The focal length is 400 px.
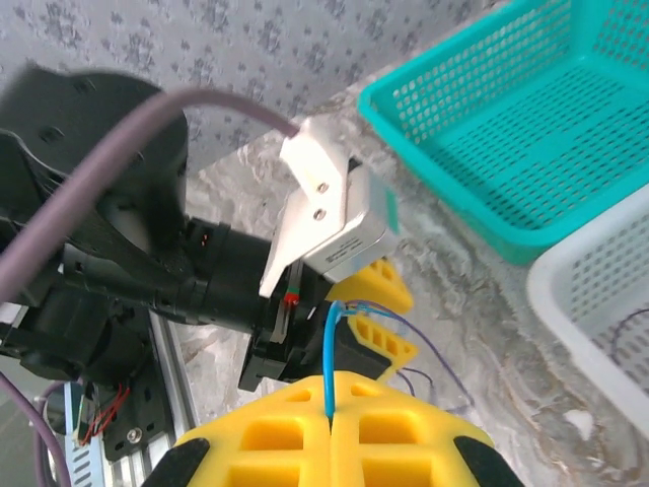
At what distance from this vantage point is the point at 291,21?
586 millimetres

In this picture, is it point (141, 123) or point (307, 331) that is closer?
point (141, 123)

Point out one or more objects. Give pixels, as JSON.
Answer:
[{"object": "blue cable", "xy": [331, 346]}]

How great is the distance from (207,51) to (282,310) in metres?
0.497

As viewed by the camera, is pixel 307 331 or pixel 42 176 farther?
pixel 307 331

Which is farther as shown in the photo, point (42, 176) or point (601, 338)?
point (601, 338)

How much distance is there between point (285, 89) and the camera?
0.657 meters

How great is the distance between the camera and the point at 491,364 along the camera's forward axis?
34.4cm

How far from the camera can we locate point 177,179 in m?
0.156

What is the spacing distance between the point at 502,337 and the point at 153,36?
55.1 cm

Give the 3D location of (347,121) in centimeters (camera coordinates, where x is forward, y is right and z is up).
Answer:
(57.7, 3.1, 17.9)

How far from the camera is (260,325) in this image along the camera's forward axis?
0.205 metres

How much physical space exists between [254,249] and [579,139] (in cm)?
41.2

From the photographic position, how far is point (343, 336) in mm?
200

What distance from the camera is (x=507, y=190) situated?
433 mm

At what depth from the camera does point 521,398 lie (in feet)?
1.059

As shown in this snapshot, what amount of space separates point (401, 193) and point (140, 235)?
14.20 inches

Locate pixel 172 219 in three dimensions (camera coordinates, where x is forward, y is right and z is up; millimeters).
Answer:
(173, -67, 11)
